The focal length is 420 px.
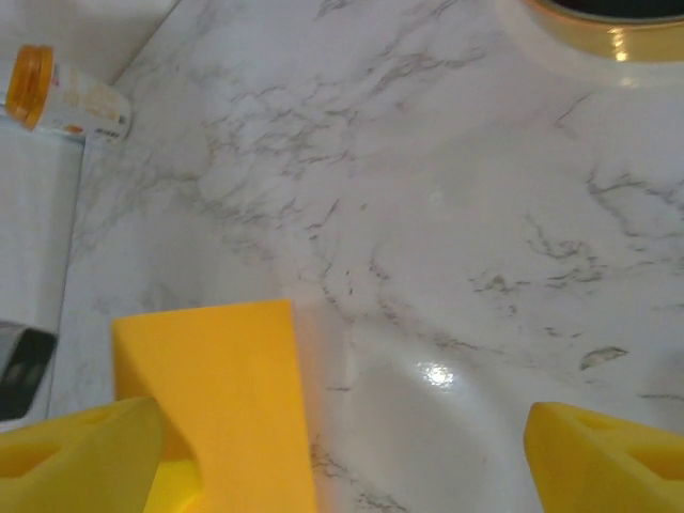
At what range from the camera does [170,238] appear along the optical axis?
0.39 meters

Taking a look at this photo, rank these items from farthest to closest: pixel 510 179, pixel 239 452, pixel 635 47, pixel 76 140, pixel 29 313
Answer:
1. pixel 76 140
2. pixel 29 313
3. pixel 239 452
4. pixel 510 179
5. pixel 635 47

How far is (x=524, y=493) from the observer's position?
0.481 feet

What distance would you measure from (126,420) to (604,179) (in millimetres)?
159

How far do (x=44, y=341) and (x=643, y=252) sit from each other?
26.1 centimetres

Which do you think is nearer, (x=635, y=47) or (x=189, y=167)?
(x=635, y=47)

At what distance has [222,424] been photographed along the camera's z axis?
0.19m

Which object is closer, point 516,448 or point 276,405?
point 516,448

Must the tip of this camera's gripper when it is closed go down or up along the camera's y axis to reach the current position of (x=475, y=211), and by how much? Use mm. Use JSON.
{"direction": "up", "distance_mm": 57}

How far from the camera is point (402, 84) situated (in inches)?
8.53

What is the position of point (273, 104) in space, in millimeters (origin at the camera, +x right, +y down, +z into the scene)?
(-49, -111, 299)

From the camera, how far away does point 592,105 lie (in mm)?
151

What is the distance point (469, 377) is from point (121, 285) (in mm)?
409

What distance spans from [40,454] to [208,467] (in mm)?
131

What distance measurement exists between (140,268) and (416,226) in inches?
12.99

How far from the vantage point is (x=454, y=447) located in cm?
16.7

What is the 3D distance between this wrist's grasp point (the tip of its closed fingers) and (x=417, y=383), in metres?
0.10

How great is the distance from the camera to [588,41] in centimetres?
14.7

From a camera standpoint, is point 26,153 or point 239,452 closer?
point 239,452

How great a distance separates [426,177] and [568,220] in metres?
0.07

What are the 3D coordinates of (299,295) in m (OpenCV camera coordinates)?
(-0.025, 0.021, 0.247)

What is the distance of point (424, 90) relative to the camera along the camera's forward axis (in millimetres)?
206

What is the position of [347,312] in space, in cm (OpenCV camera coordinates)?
(0.3, 2.7, 21.9)

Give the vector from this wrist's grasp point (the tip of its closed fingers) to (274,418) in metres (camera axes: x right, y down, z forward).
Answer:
(-0.034, 0.043, 0.115)

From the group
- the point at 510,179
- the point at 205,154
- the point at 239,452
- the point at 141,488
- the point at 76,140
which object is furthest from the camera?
the point at 76,140

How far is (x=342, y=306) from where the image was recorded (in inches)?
8.73

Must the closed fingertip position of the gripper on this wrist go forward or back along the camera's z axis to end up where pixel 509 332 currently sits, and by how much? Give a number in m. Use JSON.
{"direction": "forward", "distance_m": 0.066}
